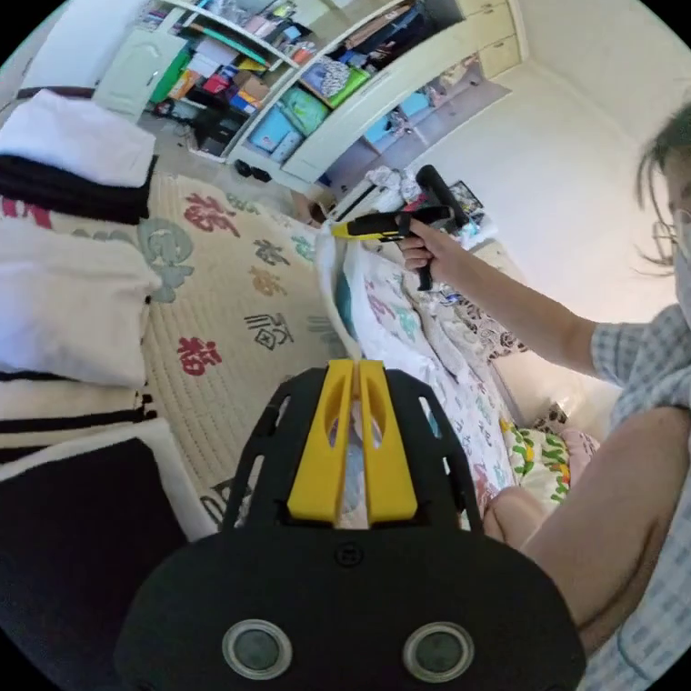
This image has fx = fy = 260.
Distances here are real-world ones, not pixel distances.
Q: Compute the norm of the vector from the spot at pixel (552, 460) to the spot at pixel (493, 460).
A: 66cm
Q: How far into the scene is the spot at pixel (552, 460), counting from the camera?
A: 102cm
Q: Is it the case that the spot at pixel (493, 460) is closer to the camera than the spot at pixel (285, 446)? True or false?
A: false
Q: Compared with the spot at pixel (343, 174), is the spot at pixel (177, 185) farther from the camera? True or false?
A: false
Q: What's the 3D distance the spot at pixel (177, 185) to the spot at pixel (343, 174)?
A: 266cm
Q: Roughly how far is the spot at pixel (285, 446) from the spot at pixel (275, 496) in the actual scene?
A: 2cm
